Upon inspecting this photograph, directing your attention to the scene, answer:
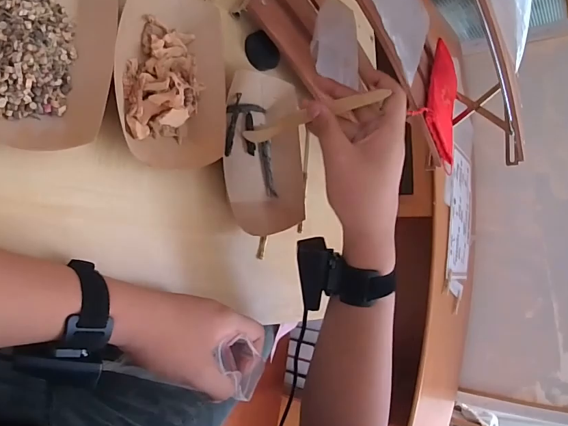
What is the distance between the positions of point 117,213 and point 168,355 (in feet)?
0.43

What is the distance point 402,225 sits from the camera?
871 mm

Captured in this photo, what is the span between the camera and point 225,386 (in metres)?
0.32

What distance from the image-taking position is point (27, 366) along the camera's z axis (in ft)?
0.82

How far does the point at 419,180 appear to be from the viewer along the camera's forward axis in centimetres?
83.7

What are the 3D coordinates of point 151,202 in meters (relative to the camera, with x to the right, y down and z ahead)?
(-0.119, -0.009, 0.366)

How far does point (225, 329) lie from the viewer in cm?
33.3

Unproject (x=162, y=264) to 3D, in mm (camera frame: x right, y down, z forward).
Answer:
(-116, 50, 392)

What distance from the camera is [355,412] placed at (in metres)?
0.39

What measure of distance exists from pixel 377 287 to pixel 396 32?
24.3 centimetres

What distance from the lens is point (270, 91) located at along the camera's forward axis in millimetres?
471

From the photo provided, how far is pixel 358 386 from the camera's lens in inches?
15.34

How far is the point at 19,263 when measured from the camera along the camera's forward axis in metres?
0.22

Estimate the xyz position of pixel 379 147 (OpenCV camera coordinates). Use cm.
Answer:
(9.0, -5.7, 37.7)

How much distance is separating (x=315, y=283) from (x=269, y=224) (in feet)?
0.30
